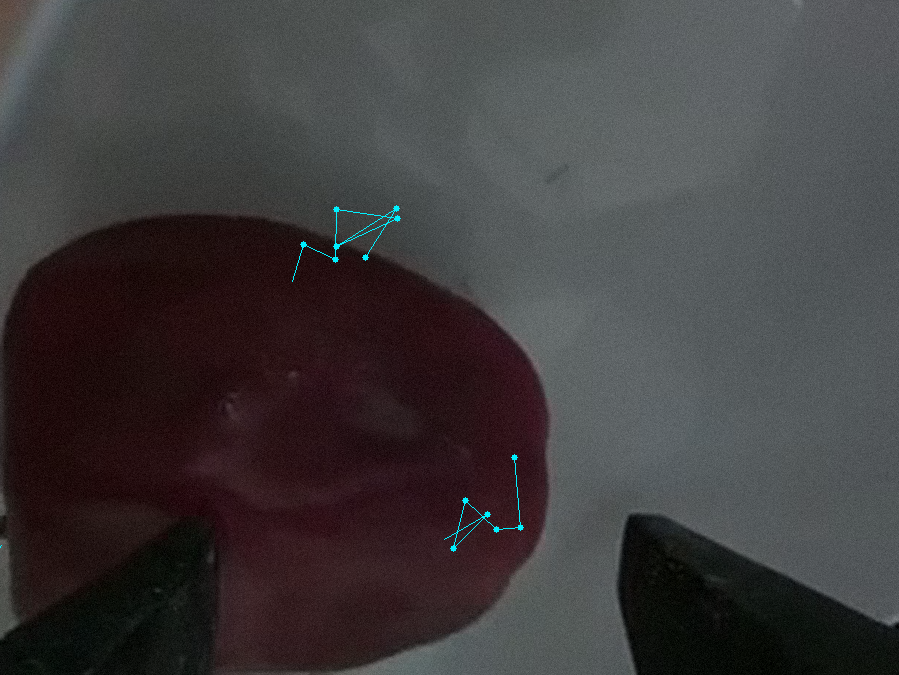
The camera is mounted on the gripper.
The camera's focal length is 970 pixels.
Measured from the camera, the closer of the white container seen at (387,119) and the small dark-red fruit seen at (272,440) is the small dark-red fruit.
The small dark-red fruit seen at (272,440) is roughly 7.5 cm across.
